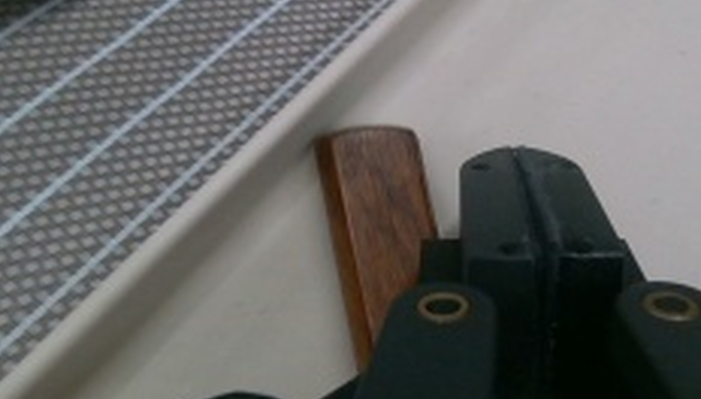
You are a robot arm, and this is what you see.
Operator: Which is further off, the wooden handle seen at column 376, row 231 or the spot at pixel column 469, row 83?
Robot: the spot at pixel column 469, row 83
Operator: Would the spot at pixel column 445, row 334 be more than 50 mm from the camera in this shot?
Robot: yes
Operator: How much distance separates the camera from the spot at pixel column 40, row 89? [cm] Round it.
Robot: roughly 11 cm
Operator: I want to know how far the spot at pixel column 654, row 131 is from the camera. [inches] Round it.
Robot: roughly 5 in
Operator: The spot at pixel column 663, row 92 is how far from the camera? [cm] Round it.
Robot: roughly 13 cm
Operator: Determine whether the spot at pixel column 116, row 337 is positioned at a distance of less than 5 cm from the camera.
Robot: no
